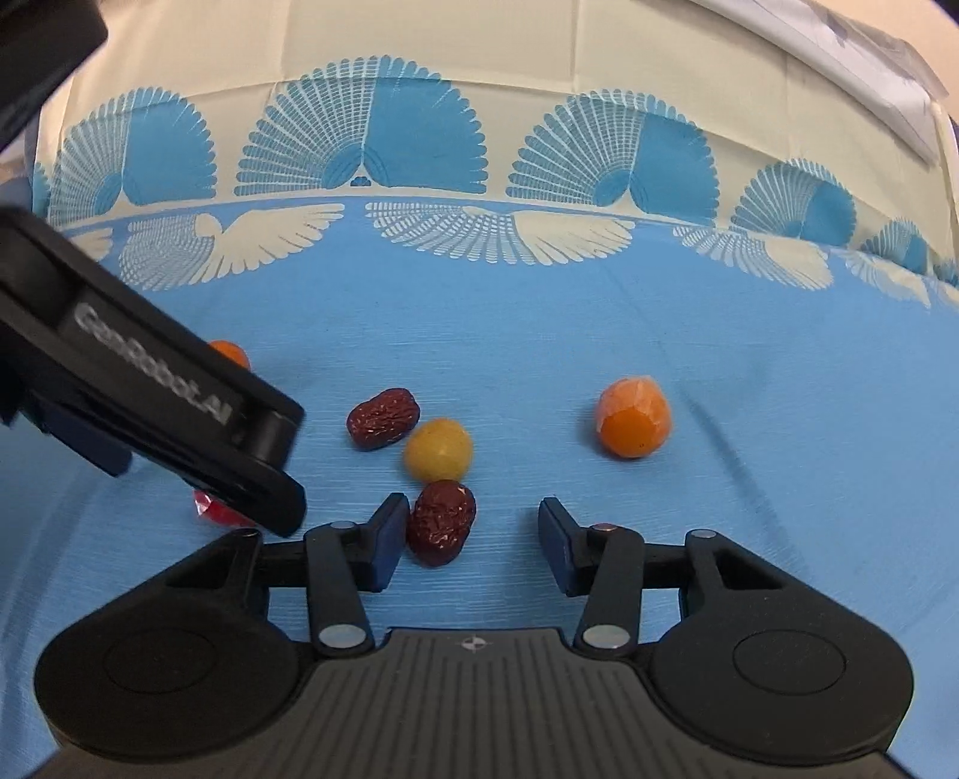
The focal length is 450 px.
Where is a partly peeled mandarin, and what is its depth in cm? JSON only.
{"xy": [632, 417], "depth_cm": 18.2}
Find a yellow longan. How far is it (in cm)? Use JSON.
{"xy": [437, 449], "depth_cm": 16.8}
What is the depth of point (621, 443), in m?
0.186
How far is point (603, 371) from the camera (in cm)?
24.1
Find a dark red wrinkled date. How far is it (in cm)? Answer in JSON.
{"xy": [443, 519], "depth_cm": 14.7}
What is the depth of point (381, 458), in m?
0.188
